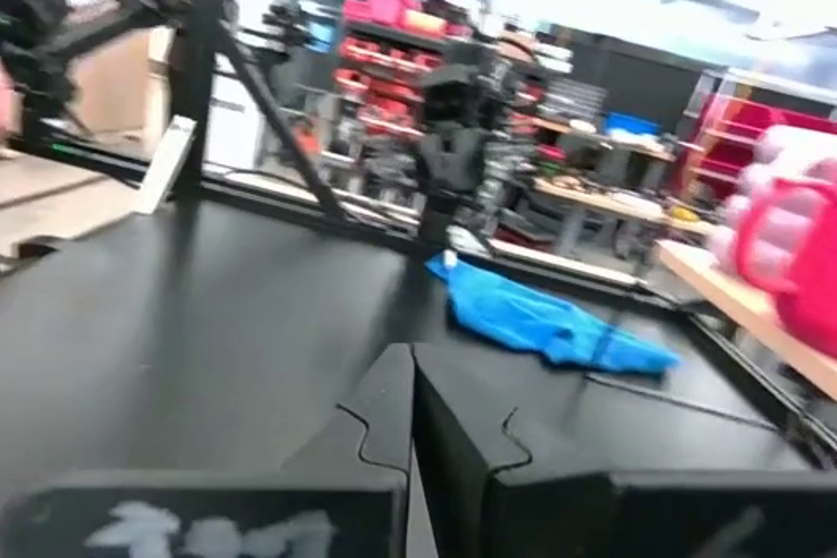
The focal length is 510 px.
1. Along the tool's pointing axis, how far past the tip is the red mug at <799, 260>? Use a full sentence.
The axial distance from the jaws to the red mug at <799, 260> is 16.4 centimeters.
2. is the gripper right of the red mug at <799, 260>
(Y/N)
N
